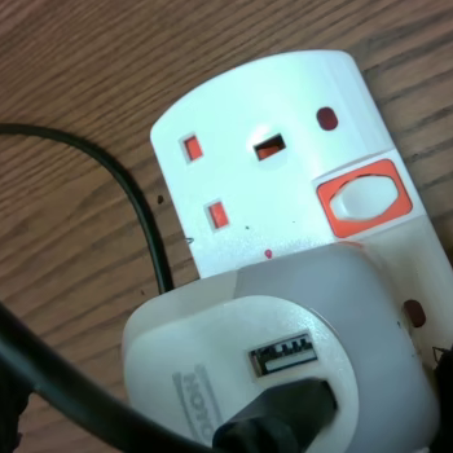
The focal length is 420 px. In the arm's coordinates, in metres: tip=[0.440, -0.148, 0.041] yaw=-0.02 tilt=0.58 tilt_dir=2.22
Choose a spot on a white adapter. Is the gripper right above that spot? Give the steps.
White adapter: at (275, 350)
Going straight down, the gripper lands at: (230, 372)
Error right in the image: about 0.014 m
Error up in the image: about 0.009 m
Image right, in the arm's axes = (cos(yaw), sin(yaw)) = (cos(-0.02), sin(-0.02)) = (1.000, -0.020)
Image up, in the arm's axes = (-sin(yaw), cos(yaw)) = (0.020, 1.000)
Move = error right * image right + error up * image up = 0.014 * (1.000, -0.020) + 0.009 * (0.020, 1.000) = (0.014, 0.009) m
Goal = tip + move = (0.440, -0.148) + (0.014, 0.009) = (0.454, -0.139) m
Distance to move = sqrt(0.014^2 + 0.009^2) = 0.017 m
Lined up (within 0.02 m)? 0.017 < 0.02, so yes
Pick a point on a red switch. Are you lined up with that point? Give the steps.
Red switch: at (361, 202)
Going straight down, the gripper lands at: (230, 372)
Error right in the image: about 0.026 m
Error up in the image: about 0.040 m
Image right, in the arm's axes = (cos(yaw), sin(yaw)) = (cos(-0.02), sin(-0.02)) = (1.000, -0.020)
Image up, in the arm's axes = (-sin(yaw), cos(yaw)) = (0.020, 1.000)
Move = error right * image right + error up * image up = 0.026 * (1.000, -0.020) + 0.040 * (0.020, 1.000) = (0.027, 0.039) m
Goal = tip + move = (0.440, -0.148) + (0.027, 0.039) = (0.467, -0.109) m
Distance to move = sqrt(0.027^2 + 0.039^2) = 0.047 m
Lined up (within 0.02 m)? 0.047 >= 0.02, so no
